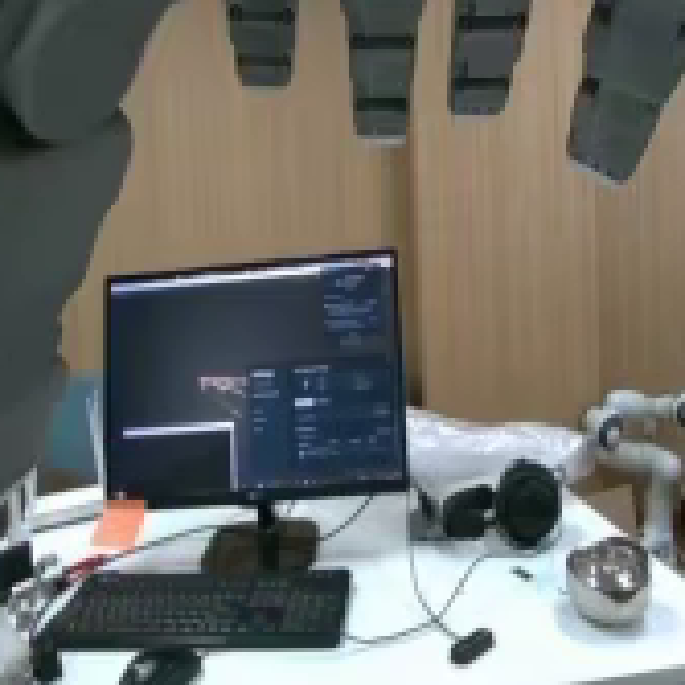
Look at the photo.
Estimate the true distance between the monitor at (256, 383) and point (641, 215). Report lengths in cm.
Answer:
Around 258.1cm.
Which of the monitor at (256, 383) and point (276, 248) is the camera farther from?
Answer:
Point (276, 248).
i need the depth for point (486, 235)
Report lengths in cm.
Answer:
Around 252.8cm.
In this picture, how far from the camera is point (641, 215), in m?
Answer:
Around 2.873m.
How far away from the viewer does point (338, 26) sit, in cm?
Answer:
Around 264.4cm.
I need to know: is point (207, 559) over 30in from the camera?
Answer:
Yes.
